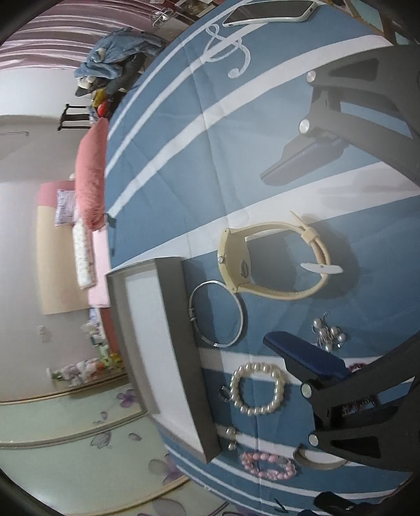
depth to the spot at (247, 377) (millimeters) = 170
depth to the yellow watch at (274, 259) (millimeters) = 146
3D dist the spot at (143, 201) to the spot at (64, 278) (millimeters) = 1997
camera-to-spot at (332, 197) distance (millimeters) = 111
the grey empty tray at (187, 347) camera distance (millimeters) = 205
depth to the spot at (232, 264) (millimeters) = 139
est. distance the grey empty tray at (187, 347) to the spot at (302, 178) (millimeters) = 198
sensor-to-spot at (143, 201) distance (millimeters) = 281
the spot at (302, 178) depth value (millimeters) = 124
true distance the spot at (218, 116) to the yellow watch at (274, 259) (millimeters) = 157
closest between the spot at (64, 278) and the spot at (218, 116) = spot at (218, 116)
